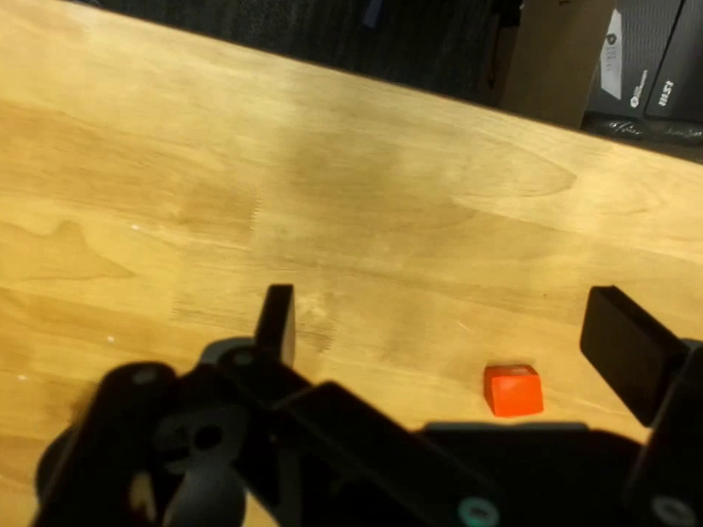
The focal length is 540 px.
The distance of the surface at (227, 264) from the surface at (627, 94) is about 78cm.
The distance between the camera and the surface at (584, 49) comes out to 79cm.
The estimated depth of the surface at (627, 94) from the camera is 90cm.
